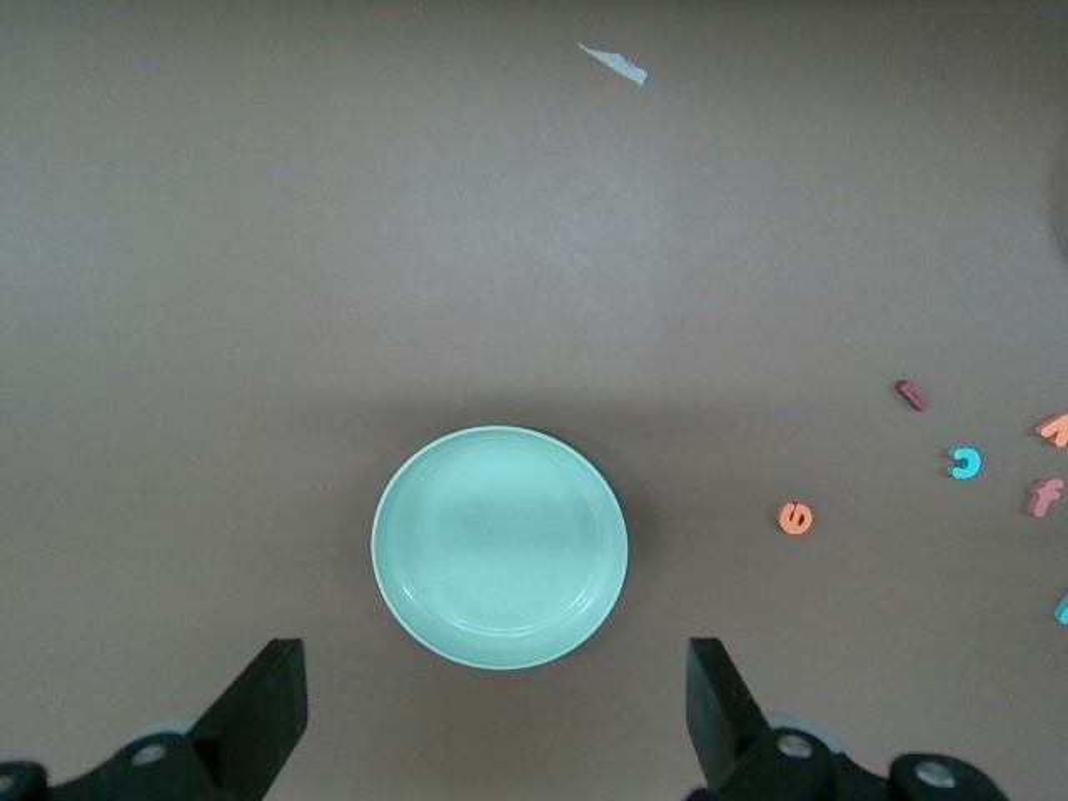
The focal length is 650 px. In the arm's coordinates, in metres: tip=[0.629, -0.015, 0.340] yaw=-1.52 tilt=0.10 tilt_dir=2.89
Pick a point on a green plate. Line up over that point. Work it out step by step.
Green plate: pixel (498, 541)
Where the gripper would land: (538, 407)
Offset right in the picture ≈ -0.034 m
Offset up in the picture ≈ -0.105 m
Picture right, in the arm's axes = (cos(yaw), sin(yaw)) = (cos(-1.52), sin(-1.52)) = (0.051, -0.999)
Picture up, in the arm's axes = (-sin(yaw), cos(yaw)) = (0.999, 0.051)
Move = offset right × picture right + offset up × picture up = -0.034 × (0.051, -0.999) + (-0.105) × (0.999, 0.051) = (-0.107, 0.029) m
New position = tip + move = (0.629, -0.015) + (-0.107, 0.029) = (0.522, 0.014) m
Length of the move = √((-0.107)² + 0.029²) = 0.111 m
Already lined up (within 0.02 m)? 0.111 ≥ 0.02, so no
